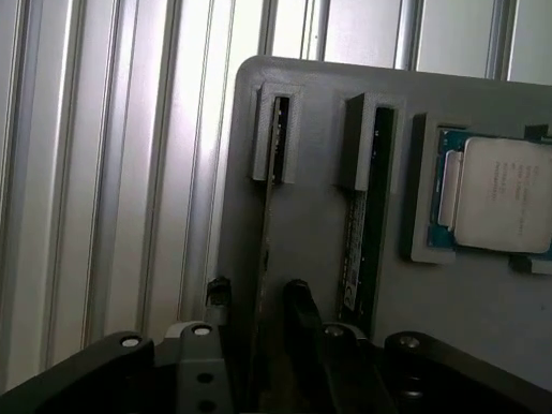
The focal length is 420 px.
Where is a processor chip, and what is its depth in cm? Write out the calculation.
Position in the image: (498, 193)
Endpoints: (499, 250), (514, 139)
Apparent size = √((514 - 499)² + (250 - 139)²) = 112 px
True size ≈ 4.2 cm
Distance = focal length · true size / apparent size = 420 · 4.2 / 112 = 15.8 cm
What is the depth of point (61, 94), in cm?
17.8
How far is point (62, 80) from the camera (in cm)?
17.8
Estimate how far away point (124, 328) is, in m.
0.179
